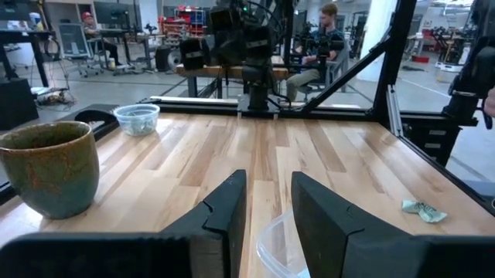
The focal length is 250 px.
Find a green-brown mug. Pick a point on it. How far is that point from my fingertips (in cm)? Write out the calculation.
Where the fingertips would meet: pixel (272, 184), depth ≈ 11.0 cm
Green-brown mug: pixel (49, 155), depth ≈ 28.4 cm
Forward = object depth - fingertip depth = 28.4 - 11.0 = 17.4 cm
Right of the fingertips ≈ -24.0 cm
Down from the fingertips ≈ -0.2 cm
Distance = sqrt(forward^2 + right^2 + down^2) = sqrt(17.4^2 + (-24.0)^2 + (-0.2)^2) = 29.6 cm
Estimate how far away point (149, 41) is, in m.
4.712
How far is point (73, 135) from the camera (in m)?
0.358
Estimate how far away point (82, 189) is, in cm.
33.1
